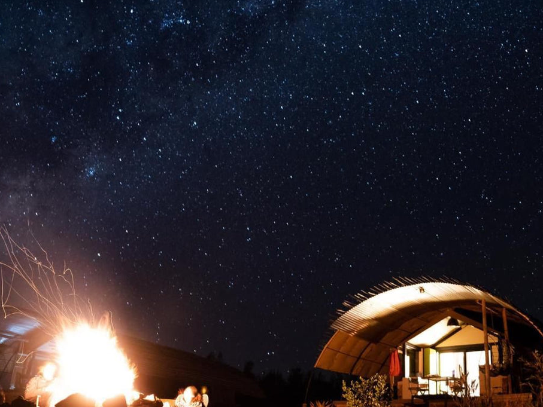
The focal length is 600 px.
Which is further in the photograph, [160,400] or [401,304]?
[401,304]

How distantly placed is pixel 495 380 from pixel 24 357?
68.3 feet

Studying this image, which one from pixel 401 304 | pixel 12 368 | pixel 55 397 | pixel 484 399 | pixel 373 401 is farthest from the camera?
pixel 12 368

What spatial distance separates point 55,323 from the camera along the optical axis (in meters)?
24.7

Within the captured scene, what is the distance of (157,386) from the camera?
28315 millimetres

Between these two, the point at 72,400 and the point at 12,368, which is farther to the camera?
the point at 12,368

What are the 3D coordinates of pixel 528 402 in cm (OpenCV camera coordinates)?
(594, 461, 1415)

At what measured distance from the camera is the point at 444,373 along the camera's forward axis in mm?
25284

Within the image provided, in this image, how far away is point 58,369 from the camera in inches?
712

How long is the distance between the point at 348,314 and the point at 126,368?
32.3ft

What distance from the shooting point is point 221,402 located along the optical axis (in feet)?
100

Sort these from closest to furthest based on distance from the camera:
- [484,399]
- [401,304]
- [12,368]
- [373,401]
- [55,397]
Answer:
[484,399] → [55,397] → [373,401] → [401,304] → [12,368]

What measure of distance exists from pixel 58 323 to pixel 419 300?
14.4 metres

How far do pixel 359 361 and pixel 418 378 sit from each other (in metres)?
3.34

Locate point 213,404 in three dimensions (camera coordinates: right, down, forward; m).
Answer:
(-2.83, 9.82, 29.85)

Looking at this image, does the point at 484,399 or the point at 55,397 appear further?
the point at 55,397

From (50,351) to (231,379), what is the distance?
367 inches

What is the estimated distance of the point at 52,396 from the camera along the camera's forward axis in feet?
48.6

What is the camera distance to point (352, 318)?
23.0 metres

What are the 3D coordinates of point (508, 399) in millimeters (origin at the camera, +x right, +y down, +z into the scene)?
(6113, 5065, 15768)

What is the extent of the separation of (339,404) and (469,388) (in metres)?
10.7

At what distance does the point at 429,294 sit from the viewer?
20.9m

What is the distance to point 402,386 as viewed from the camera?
2238 cm
